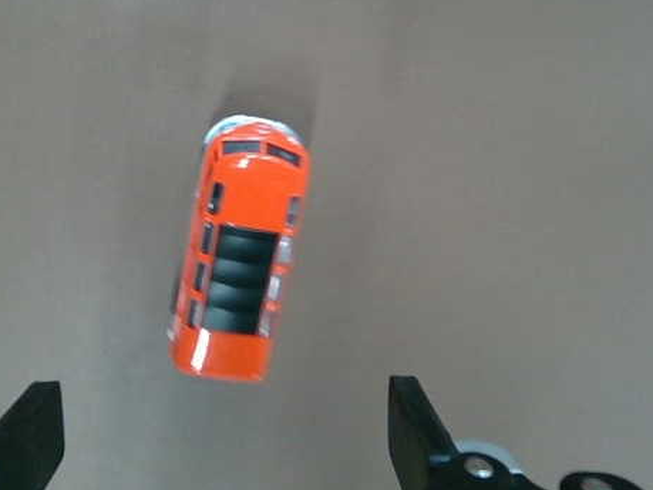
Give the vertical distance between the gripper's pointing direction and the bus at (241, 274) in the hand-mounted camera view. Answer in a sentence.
You need 0.013 m up.
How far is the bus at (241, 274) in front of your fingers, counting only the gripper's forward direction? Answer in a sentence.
I'd say 0.087 m.
